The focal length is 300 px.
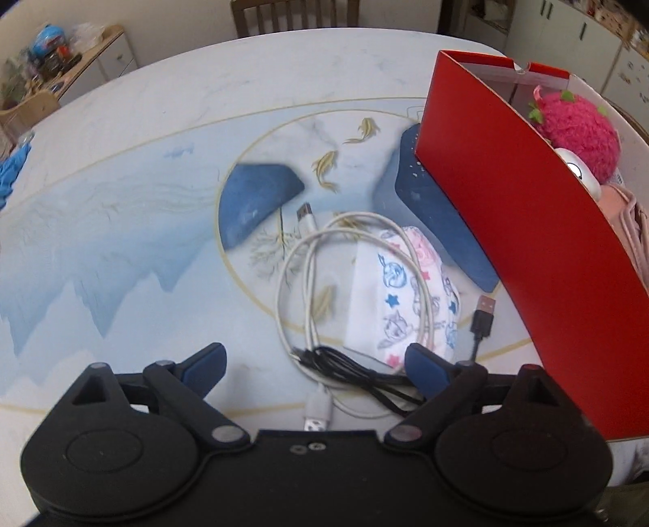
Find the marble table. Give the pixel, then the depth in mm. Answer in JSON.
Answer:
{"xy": [203, 93], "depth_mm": 313}

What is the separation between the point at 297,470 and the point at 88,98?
0.667 meters

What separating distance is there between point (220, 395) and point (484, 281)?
188 millimetres

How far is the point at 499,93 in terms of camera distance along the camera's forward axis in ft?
0.626

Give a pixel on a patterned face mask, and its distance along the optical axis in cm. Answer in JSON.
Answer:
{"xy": [405, 291], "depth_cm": 18.6}

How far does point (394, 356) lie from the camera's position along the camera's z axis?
16.9cm

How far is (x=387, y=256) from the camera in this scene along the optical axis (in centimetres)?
19.8

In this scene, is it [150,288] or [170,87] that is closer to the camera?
[150,288]

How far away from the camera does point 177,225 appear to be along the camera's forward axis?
0.732ft

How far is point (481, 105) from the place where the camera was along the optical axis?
5.54 inches

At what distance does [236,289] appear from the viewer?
197 millimetres

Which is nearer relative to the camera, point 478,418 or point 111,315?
point 478,418

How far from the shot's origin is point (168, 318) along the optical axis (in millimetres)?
186

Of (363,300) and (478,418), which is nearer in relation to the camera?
(478,418)

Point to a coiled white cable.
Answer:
(299,285)

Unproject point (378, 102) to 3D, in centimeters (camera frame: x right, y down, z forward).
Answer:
(6.4, -19.5, 28.4)

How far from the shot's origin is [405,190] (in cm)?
22.9

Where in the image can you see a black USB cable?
[364, 371]

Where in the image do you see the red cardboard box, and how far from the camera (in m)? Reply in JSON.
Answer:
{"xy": [527, 218], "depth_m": 0.144}

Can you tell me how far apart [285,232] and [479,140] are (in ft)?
0.486

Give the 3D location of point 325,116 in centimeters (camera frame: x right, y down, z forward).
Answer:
(0.6, -16.7, 27.3)
